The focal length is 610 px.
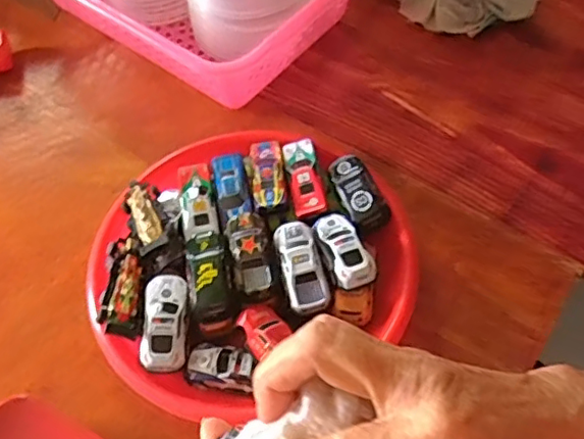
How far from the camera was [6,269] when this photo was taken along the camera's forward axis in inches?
18.43

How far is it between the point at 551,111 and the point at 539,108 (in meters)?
0.011

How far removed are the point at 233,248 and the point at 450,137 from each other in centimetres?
21.8

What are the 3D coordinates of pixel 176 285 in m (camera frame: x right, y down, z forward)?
(-0.078, 0.044, 0.412)

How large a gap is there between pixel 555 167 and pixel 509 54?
127mm

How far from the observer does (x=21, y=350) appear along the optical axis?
43.1cm

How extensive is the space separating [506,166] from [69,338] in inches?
14.20

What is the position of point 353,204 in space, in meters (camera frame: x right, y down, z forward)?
(0.044, -0.011, 0.438)

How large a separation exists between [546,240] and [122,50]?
1.368 ft

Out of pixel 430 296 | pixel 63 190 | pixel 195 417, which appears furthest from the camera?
pixel 63 190

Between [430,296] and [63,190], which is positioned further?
[63,190]

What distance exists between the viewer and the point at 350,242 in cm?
41.5

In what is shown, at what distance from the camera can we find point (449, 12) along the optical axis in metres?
0.571

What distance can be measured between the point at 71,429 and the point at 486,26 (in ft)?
1.591

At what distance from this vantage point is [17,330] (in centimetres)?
44.1

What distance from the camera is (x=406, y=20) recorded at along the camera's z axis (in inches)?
22.89

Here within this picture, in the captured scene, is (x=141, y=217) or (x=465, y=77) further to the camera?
(x=465, y=77)

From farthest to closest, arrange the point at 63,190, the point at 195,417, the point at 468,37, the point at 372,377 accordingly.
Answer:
the point at 468,37 → the point at 63,190 → the point at 195,417 → the point at 372,377

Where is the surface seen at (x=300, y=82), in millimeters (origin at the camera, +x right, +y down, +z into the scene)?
(7, -126, 557)

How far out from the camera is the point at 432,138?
51.3 centimetres

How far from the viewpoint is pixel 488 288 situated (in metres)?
0.431

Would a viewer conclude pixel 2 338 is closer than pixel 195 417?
No

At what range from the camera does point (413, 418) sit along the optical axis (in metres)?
0.217
